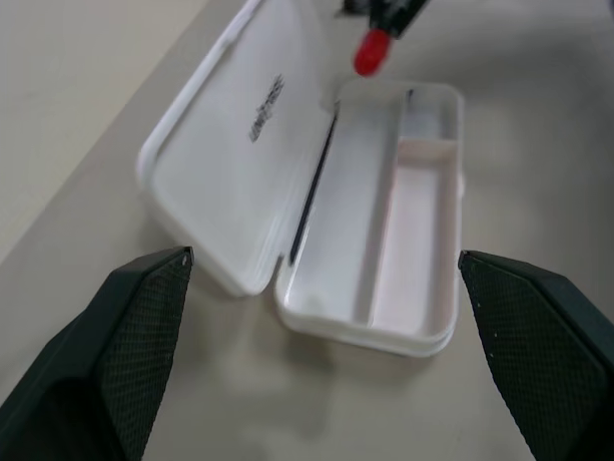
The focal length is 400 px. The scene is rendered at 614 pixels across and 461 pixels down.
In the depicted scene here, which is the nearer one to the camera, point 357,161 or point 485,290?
point 485,290

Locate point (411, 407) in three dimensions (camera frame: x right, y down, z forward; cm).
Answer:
(4.6, 7.8, 17.3)

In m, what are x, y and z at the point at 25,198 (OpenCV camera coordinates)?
(-0.215, -0.024, 0.296)

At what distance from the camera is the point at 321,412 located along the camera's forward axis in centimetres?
17.8

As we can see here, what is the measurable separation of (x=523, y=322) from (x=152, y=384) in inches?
2.82

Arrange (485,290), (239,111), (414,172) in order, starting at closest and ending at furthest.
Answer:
(485,290) < (239,111) < (414,172)

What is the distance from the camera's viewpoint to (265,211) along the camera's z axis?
0.695 feet

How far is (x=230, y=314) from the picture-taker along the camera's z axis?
213 millimetres

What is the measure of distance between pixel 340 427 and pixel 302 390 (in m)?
0.023

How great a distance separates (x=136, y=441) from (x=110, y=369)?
0.017 m

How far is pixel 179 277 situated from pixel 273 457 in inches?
4.58

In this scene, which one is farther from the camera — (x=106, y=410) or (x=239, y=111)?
(x=239, y=111)

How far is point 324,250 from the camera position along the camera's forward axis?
0.223 metres

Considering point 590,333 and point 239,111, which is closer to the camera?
point 590,333

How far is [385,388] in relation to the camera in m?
0.181

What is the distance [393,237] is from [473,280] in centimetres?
12.9

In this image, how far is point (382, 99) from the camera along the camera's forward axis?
28.8cm

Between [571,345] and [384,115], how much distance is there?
0.240 meters

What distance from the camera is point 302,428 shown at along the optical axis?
17.5 centimetres

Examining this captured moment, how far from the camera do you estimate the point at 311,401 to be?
182mm

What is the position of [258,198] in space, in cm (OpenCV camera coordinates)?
(-2.5, -1.6, 20.6)

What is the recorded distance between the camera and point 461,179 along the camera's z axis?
24.7cm

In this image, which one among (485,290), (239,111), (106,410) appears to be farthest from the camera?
(239,111)
